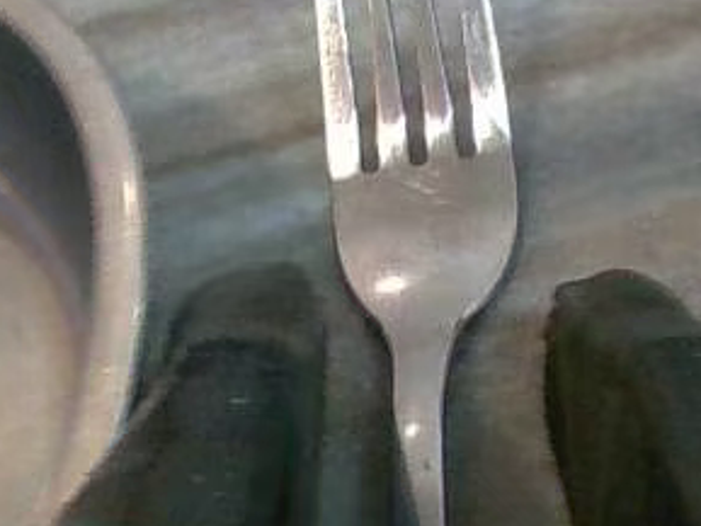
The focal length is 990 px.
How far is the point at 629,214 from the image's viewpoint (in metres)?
0.11

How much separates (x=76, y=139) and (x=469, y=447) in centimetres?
5.2

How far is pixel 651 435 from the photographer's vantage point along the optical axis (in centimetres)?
7.7

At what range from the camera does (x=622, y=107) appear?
11.6 centimetres

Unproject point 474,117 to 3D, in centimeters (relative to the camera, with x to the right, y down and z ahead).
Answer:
(1.7, -1.9, 13.1)

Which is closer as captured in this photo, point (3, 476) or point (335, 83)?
point (3, 476)

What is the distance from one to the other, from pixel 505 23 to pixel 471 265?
3.5cm

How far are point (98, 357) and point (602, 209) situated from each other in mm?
56

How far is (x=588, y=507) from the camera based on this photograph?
0.09m

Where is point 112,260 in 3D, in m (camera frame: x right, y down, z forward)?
(-0.022, 0.000, 0.093)

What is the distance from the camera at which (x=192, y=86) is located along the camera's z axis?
13.9 cm

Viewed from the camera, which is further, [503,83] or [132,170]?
[503,83]

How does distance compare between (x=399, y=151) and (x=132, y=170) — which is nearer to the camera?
(x=132, y=170)

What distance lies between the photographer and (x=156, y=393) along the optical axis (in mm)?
84

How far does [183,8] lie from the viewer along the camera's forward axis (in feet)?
0.50

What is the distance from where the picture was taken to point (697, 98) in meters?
0.11

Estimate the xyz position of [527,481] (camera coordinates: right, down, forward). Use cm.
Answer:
(1.6, 2.0, 8.9)

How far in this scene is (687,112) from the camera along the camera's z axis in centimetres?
11.3

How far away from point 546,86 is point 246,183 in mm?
39

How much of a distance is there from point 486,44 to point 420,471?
0.07m

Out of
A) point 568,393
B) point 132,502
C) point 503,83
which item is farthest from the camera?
point 503,83

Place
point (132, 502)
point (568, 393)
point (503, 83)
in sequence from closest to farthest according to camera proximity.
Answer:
point (132, 502)
point (568, 393)
point (503, 83)

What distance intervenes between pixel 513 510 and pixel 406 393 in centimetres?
2.1
